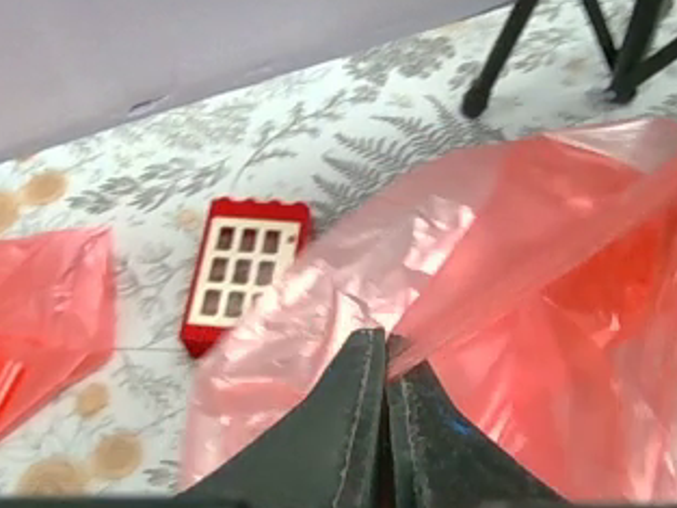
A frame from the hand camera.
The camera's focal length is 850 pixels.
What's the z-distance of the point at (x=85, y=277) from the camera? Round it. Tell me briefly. The camera is 21 in from the point at (x=85, y=277).
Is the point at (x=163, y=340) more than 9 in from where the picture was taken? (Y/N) Y
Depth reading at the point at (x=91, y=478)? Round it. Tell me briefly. 19 in or so.
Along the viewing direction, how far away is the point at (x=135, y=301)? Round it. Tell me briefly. The depth is 22 in.
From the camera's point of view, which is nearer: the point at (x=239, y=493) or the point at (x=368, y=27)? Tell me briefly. The point at (x=239, y=493), by the look of it.
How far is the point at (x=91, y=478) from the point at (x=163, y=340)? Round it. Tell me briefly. Looks like 4 in.
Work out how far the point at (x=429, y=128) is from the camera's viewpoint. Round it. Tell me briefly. It's roughly 23 in from the lens.
